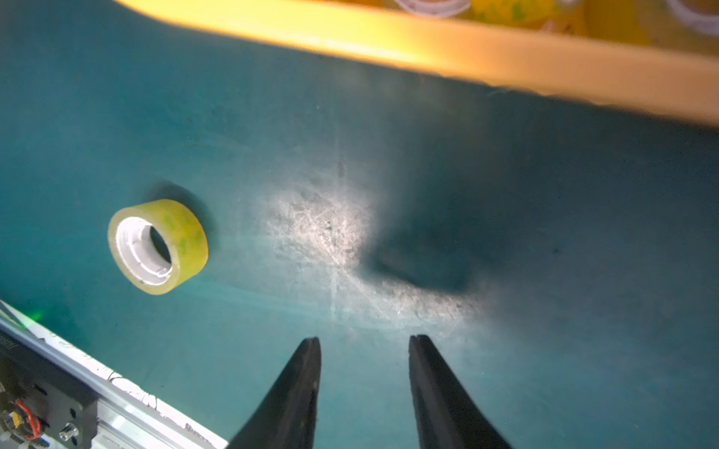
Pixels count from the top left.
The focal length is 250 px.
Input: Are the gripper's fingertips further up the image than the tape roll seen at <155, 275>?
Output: No.
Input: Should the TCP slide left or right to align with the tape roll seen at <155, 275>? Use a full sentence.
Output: In the photo, the tape roll seen at <155, 275> is found to the left of the gripper.
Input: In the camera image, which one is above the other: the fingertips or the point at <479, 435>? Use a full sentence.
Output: In the camera image, the fingertips are above the point at <479, 435>.
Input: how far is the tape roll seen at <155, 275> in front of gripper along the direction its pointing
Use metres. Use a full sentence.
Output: The remaining forward travel before the fingers are even with the tape roll seen at <155, 275> is 0.042 m.
